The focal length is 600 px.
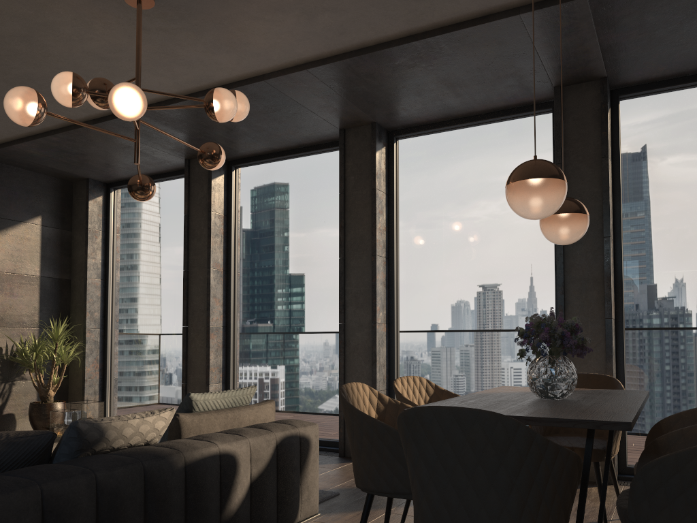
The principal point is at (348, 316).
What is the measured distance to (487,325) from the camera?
5135 mm

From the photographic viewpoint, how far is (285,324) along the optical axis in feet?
20.1

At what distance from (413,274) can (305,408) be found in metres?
1.73

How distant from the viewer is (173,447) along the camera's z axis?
2.47 m

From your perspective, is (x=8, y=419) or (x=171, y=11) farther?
(x=8, y=419)

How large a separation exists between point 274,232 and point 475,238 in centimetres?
214

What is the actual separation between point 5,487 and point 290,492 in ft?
4.85

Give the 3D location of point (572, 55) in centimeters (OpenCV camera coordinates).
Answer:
(155, -180, 415)

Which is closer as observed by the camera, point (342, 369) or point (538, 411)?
point (538, 411)

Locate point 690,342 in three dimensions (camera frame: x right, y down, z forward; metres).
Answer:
(2.51, 0.19, 4.41)

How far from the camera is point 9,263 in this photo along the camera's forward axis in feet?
21.9

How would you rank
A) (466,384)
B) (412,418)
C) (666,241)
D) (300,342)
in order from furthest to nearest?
(300,342) > (466,384) > (666,241) > (412,418)

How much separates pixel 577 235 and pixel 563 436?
1.25 m

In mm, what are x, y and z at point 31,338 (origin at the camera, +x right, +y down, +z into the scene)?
(-3624, 253, 6876)

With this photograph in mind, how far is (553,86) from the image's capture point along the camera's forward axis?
4662 millimetres

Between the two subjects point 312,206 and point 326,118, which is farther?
point 312,206

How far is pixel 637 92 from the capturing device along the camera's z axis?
4.61 m

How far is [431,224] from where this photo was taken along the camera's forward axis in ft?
17.8

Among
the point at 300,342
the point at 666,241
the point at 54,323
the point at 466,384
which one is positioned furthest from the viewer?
the point at 54,323

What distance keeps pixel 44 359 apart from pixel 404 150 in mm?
4456

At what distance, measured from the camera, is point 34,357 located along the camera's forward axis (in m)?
6.33

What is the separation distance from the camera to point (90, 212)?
721 centimetres

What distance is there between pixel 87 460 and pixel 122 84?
75.5 inches
